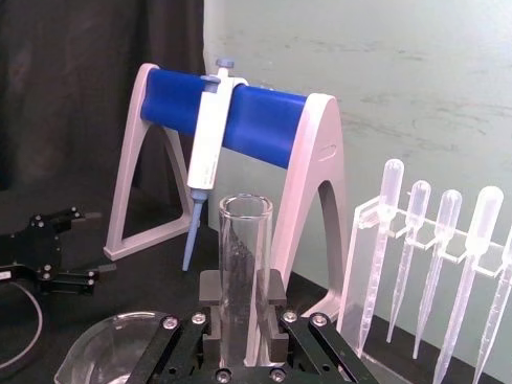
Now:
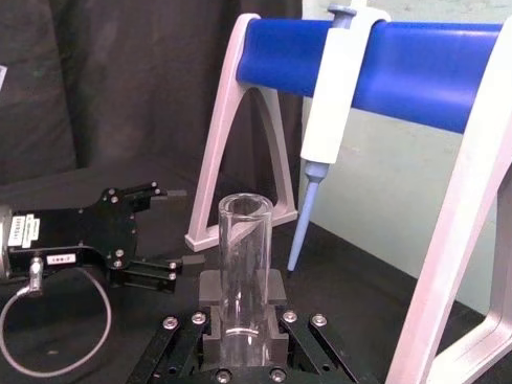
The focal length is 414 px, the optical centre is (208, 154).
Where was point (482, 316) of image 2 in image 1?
[328, 292]
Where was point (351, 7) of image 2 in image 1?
[217, 76]
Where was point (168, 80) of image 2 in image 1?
[84, 105]
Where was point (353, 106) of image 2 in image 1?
[223, 146]
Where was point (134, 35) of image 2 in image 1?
[51, 66]
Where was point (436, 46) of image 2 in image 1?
[272, 108]
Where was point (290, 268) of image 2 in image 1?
[184, 269]
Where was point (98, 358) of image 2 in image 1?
[32, 355]
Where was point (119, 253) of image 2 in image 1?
[47, 268]
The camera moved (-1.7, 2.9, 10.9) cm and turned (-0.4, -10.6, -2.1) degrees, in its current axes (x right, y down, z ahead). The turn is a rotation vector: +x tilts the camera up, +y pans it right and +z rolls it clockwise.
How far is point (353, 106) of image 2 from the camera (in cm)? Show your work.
Same point in image 1: (223, 146)
Lens distortion: small
With the camera's turn undone = (223, 146) rotated by (0.4, 10.6, 2.1) degrees = (301, 145)
Parallax in x = 301 - 353 = -52 px
Pixels from centre = 301 - 208 = 93 px
Depth = (focal length × move right - pixels from centre × move ahead) / parallax = (414 × (-1.7) - 93 × 10.9) / (-52) = (-703.8 - 1013.7) / (-52) = -1717.5 / (-52) = 33.0 cm
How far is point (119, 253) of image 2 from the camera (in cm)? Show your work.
Same point in image 1: (47, 268)
Lens distortion: small
With the camera's turn undone = (47, 268) rotated by (0.4, 10.6, 2.1) degrees = (127, 255)
Parallax in x = 127 - 119 = 8 px, too small to triangulate
Estimated depth ≈ 32.3 cm
